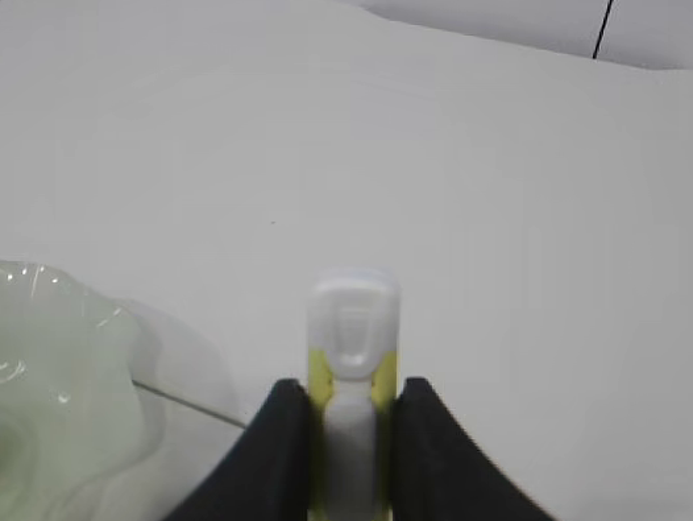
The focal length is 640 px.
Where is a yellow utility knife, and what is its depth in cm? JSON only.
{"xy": [355, 304], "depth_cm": 10.4}
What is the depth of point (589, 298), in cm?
44.2
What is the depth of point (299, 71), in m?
0.685
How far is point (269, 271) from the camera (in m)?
0.457
